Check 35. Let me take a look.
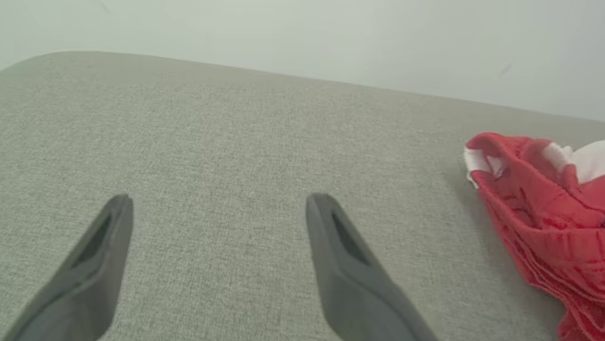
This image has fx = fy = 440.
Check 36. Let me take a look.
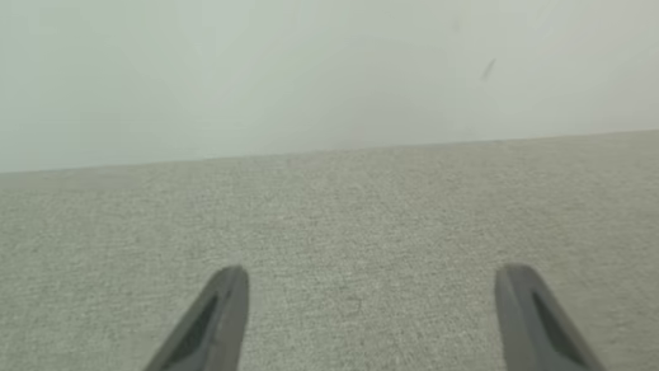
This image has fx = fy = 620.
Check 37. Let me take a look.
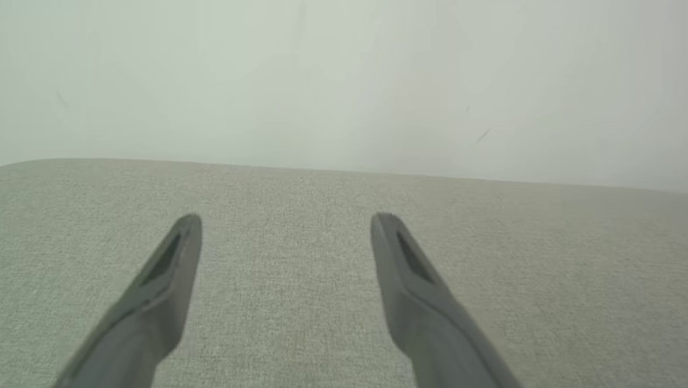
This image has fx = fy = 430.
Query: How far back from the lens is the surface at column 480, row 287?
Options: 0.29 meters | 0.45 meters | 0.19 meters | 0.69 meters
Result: 0.29 meters
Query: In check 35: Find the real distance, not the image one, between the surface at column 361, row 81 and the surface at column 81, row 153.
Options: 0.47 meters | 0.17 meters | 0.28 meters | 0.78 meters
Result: 0.47 meters
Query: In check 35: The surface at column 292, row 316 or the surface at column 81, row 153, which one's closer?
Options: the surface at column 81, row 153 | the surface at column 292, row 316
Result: the surface at column 292, row 316
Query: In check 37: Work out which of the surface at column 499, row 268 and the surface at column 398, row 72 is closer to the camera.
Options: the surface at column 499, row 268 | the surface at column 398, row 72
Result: the surface at column 499, row 268
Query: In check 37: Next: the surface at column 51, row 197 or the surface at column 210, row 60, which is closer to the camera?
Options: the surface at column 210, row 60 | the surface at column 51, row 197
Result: the surface at column 51, row 197
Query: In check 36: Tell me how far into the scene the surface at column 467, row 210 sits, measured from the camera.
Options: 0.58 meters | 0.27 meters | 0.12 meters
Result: 0.27 meters
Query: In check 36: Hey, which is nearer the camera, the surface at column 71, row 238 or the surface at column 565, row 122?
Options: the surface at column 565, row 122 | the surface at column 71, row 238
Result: the surface at column 71, row 238
